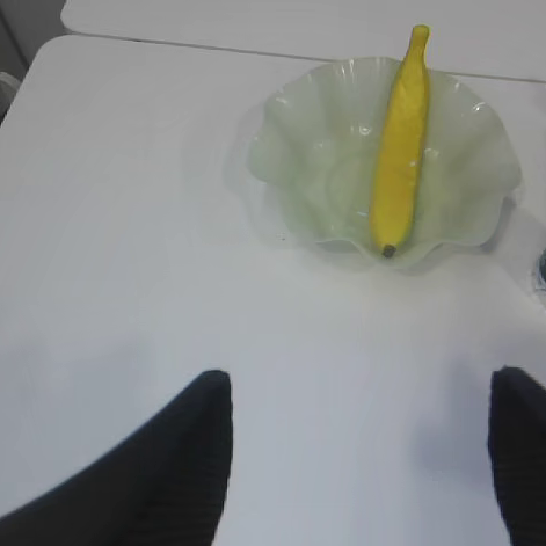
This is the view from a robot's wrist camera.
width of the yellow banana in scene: 1.5in.
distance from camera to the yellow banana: 19.1in.
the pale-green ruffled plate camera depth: 20.1in.
